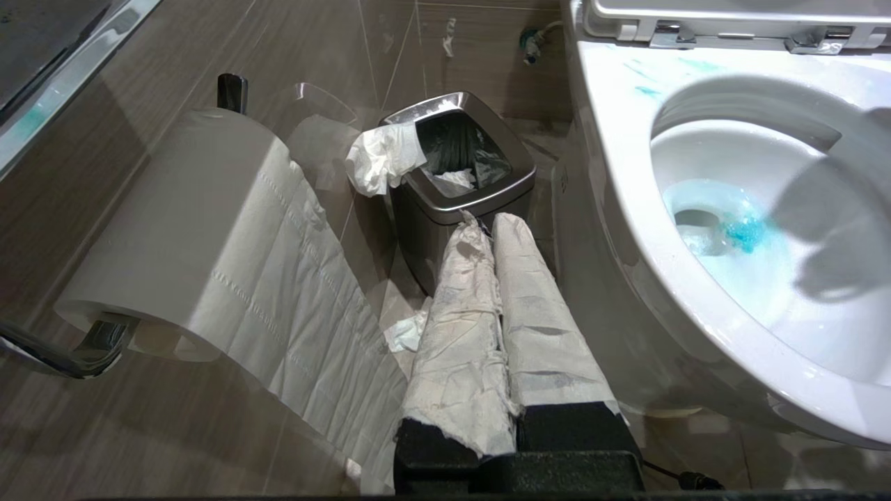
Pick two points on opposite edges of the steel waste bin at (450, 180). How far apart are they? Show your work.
Physical size ~ 22.4 cm
Opposite edges: (393, 214), (520, 140)
Size in pixels = sqrt((520 - 393)**2 + (214 - 140)**2) = 147 px
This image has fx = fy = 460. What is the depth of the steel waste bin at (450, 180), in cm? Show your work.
Depth = focal length * physical size / size in pixels = 460 * 22.4 / 147 = 70.1 cm
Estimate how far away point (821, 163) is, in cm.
56.9
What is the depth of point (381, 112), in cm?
75.2
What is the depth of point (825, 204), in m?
0.563
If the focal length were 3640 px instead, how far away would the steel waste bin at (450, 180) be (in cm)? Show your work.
Depth = focal length * physical size / size in pixels = 3640 * 22.4 / 147 = 554.7 cm
